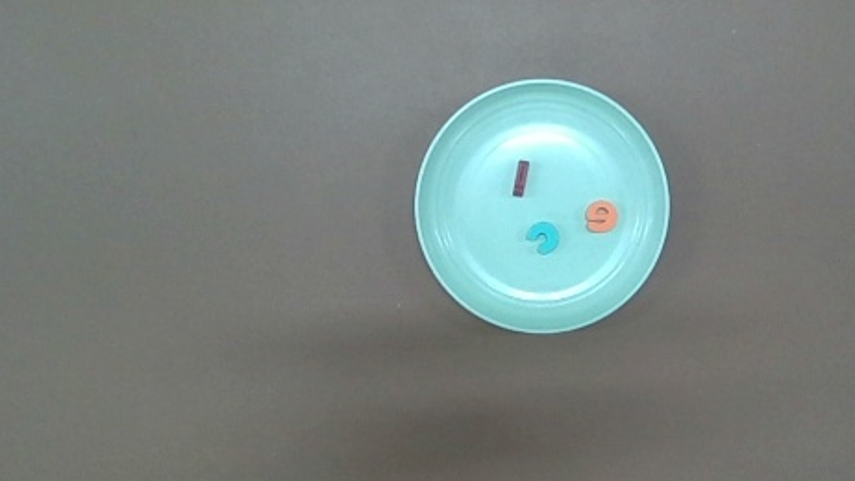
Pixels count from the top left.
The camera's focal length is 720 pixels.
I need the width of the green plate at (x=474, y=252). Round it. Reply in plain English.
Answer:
About 8 inches, judging by the image.
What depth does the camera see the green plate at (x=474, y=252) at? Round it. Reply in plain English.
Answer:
The depth is 23 inches.
